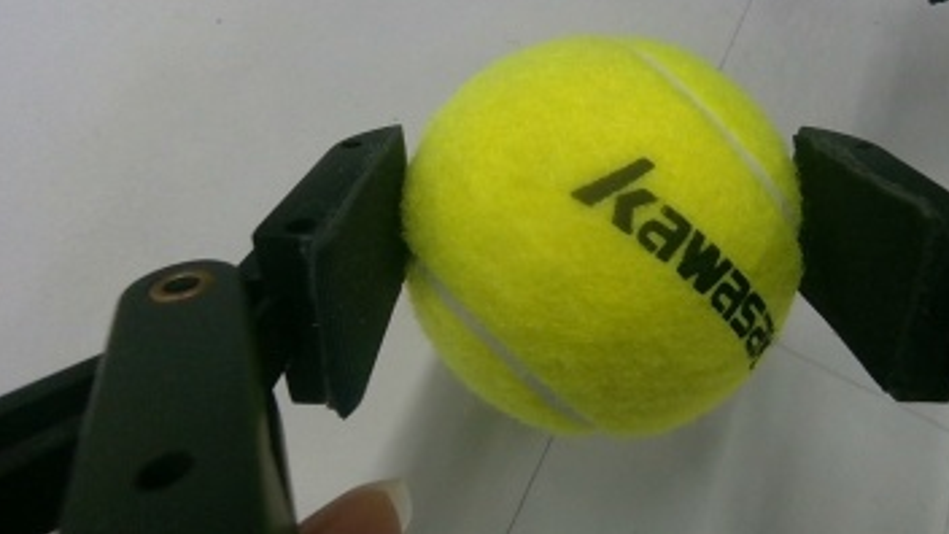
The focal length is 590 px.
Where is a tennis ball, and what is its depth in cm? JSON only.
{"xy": [602, 195], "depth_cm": 6.6}
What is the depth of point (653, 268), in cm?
6.7
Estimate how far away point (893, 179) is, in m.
0.081
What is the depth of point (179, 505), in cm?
4.6
